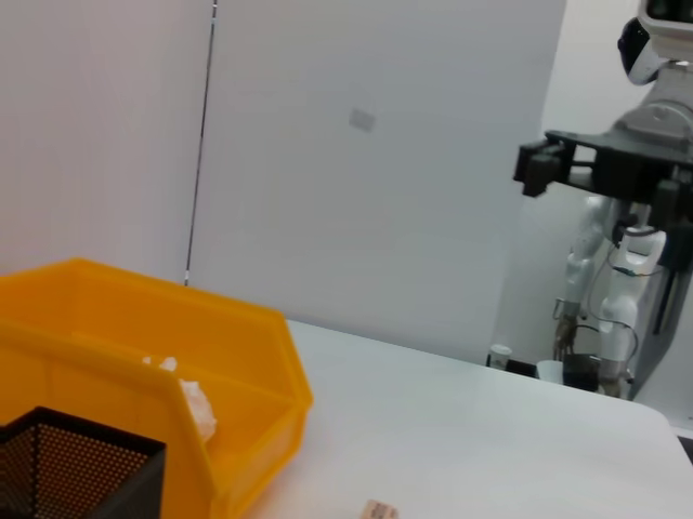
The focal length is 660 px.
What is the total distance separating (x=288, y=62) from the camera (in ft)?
2.61

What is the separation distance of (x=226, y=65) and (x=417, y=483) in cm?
54.5

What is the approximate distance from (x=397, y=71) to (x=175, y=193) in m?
0.30

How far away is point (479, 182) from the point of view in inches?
30.52

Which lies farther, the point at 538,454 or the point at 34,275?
the point at 538,454

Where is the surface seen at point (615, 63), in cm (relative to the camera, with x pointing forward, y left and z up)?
(238.0, -98.7, 71.4)

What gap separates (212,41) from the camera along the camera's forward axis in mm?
805

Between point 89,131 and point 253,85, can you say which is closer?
point 89,131

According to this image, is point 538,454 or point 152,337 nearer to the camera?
point 152,337

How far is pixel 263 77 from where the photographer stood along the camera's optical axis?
0.80m

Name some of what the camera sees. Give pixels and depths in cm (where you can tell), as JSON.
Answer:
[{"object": "pen holder", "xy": [77, 464], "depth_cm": 32.5}, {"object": "eraser", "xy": [379, 508]}, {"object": "paper ball", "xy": [195, 407]}, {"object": "trash can", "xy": [250, 368], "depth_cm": 49.0}]

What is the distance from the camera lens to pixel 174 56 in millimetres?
726

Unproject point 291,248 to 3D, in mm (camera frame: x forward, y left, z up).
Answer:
(837, 60, 18)

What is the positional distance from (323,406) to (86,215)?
0.944ft

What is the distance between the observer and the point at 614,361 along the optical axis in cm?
181.1

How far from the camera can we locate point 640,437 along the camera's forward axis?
66.3cm

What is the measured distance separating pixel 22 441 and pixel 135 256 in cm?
43.5

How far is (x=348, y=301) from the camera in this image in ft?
2.74
